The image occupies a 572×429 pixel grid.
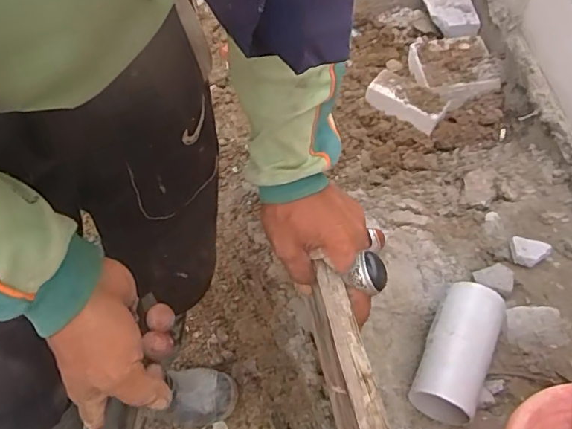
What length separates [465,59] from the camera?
1.362 m

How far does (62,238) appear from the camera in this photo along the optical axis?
1.047 ft

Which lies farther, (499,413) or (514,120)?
(514,120)

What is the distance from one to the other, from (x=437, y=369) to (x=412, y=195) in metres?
0.419

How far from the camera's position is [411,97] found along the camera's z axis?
1.288 meters

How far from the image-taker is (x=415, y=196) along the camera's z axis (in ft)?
3.417

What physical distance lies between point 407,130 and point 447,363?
0.733 m

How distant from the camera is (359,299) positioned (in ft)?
1.424

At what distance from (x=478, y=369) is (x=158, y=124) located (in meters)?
0.555

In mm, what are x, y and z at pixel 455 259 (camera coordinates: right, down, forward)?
(305, 80, 916)

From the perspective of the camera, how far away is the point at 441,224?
3.197 feet

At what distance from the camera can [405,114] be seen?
51.49 inches

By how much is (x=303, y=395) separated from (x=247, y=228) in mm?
341

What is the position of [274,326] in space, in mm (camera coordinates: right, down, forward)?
(-21, 206, 924)

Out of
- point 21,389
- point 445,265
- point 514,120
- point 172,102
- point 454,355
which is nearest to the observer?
point 172,102

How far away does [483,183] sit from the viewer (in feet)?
3.367

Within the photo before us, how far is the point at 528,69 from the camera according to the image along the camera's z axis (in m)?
1.211

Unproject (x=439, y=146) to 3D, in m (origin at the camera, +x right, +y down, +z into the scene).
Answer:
(0.388, -0.174, 1.289)

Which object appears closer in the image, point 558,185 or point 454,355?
point 454,355

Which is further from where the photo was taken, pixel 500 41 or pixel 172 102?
pixel 500 41

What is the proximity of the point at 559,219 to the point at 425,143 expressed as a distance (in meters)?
0.401

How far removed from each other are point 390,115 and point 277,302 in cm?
64.5

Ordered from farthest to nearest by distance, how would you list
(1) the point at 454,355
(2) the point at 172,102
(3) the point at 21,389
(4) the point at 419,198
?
(4) the point at 419,198 > (1) the point at 454,355 > (3) the point at 21,389 > (2) the point at 172,102
